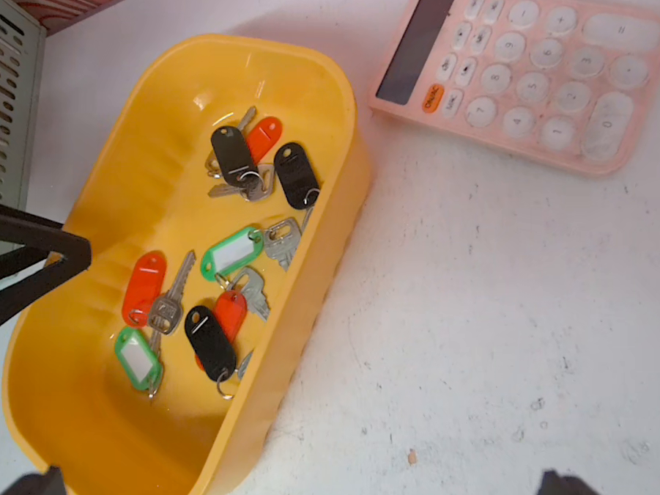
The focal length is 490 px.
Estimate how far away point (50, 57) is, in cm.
50.1
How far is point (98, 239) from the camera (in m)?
0.34
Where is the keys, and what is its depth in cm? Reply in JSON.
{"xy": [230, 250], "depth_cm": 33.1}
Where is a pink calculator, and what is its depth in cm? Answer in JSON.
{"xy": [523, 80], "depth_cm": 26.3}
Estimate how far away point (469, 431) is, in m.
0.24
